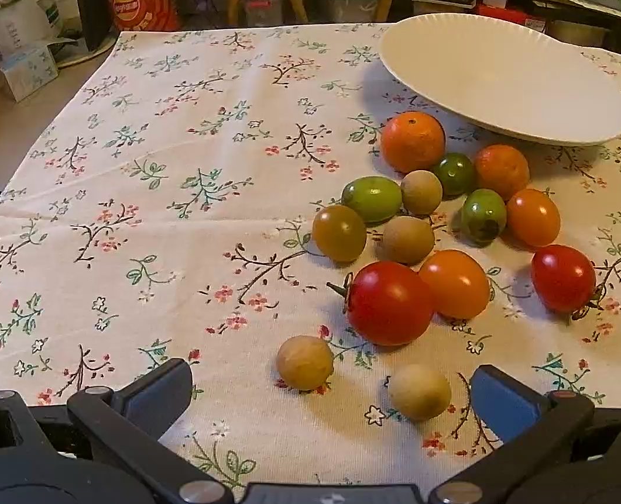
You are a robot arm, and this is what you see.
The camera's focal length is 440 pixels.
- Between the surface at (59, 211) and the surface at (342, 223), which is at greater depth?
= surface at (59, 211)
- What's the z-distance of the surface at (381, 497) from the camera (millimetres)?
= 59
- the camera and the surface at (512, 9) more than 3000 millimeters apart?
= no
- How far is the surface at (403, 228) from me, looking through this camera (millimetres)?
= 229
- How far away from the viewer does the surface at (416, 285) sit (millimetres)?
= 195
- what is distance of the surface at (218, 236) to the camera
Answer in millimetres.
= 261
